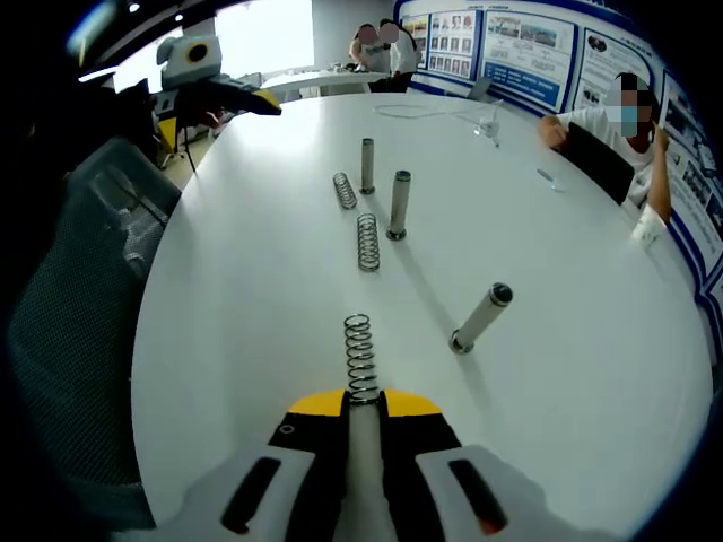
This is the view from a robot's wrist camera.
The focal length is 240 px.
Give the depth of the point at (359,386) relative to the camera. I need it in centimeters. That's 12.4 centimeters.
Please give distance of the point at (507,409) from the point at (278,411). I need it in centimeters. About 13.6 centimeters.
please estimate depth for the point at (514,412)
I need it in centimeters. The camera is 10.8 centimeters from the point at (514,412).
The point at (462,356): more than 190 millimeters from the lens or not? no
